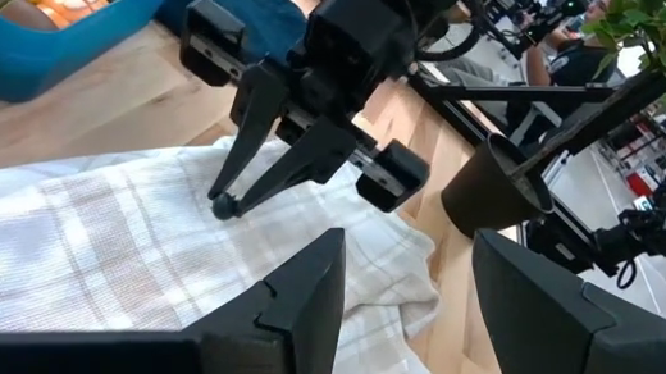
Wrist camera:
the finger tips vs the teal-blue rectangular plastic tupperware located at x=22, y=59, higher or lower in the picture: lower
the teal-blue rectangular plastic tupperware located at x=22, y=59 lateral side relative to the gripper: left
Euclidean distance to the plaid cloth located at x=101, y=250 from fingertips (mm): 187
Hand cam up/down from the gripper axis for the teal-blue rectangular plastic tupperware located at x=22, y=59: up
